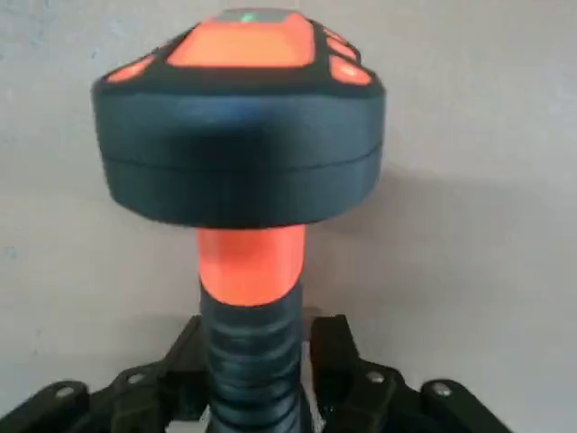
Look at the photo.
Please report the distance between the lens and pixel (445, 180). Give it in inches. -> It's about 6 inches away.
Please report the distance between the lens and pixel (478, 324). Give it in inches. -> It's about 7 inches away.
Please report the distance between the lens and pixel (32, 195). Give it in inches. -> It's about 6 inches away.
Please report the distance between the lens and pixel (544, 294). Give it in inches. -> It's about 7 inches away.
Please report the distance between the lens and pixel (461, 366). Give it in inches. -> It's about 7 inches away.
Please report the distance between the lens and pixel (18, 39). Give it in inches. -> It's about 6 inches away.
